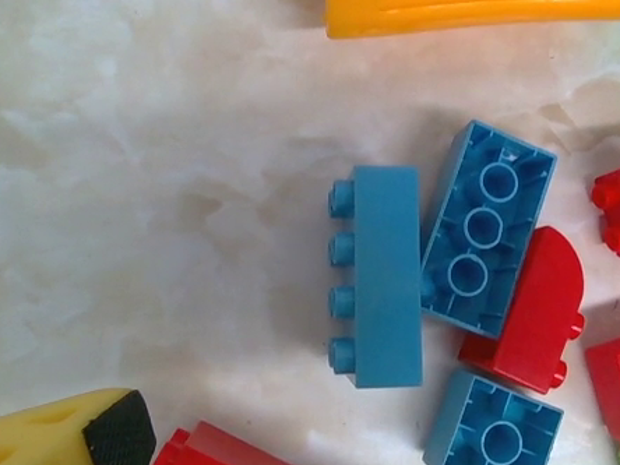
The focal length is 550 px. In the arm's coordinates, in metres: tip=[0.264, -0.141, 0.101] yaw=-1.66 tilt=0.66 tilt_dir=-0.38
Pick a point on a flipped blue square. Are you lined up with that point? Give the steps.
Flipped blue square: at (493, 439)
Spot straight below the gripper: (338, 378)
Gap right in the image ≈ 0.050 m
Gap up in the image ≈ -0.020 m
Image right, in the arm's axes = (cos(yaw), sin(yaw)) = (cos(-1.66), sin(-1.66)) = (-0.089, -0.996)
Image up, in the arm's axes = (-sin(yaw), cos(yaw)) = (0.996, -0.089)
Move = gap right × image right + gap up × image up = 0.050 × (-0.089, -0.996) + (-0.020) × (0.996, -0.089) = (-0.024, -0.048) m
New position = tip + move = (0.264, -0.141) + (-0.024, -0.048) = (0.240, -0.189) m
Length of the move = √((-0.024)² + (-0.048)²) = 0.054 m
Lined up (within 0.02 m)? 0.054 ≥ 0.02, so no
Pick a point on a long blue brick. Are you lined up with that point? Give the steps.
Long blue brick: at (376, 275)
Spot straight below the gripper: (338, 378)
Gap right in the image ≈ 0.009 m
Gap up in the image ≈ 0.029 m
Image right, in the arm's axes = (cos(yaw), sin(yaw)) = (cos(-1.66), sin(-1.66)) = (-0.089, -0.996)
Image up, in the arm's axes = (-sin(yaw), cos(yaw)) = (0.996, -0.089)
Move = gap right × image right + gap up × image up = 0.009 × (-0.089, -0.996) + 0.029 × (0.996, -0.089) = (0.028, -0.012) m
New position = tip + move = (0.264, -0.141) + (0.028, -0.012) = (0.292, -0.153) m
Length of the move = √(0.028² + (-0.012)²) = 0.030 m
Lined up (within 0.02 m)? 0.030 ≥ 0.02, so no
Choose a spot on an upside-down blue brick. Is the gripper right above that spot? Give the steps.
Upside-down blue brick: at (488, 229)
Spot straight below the gripper: (338, 378)
Gap right in the image ≈ 0.048 m
Gap up in the image ≈ 0.045 m
Image right, in the arm's axes = (cos(yaw), sin(yaw)) = (cos(-1.66), sin(-1.66)) = (-0.089, -0.996)
Image up, in the arm's axes = (-sin(yaw), cos(yaw)) = (0.996, -0.089)
Move = gap right × image right + gap up × image up = 0.048 × (-0.089, -0.996) + 0.045 × (0.996, -0.089) = (0.041, -0.052) m
New position = tip + move = (0.264, -0.141) + (0.041, -0.052) = (0.305, -0.193) m
Length of the move = √(0.041² + (-0.052)²) = 0.066 m
Lined up (within 0.02 m)? 0.066 ≥ 0.02, so no
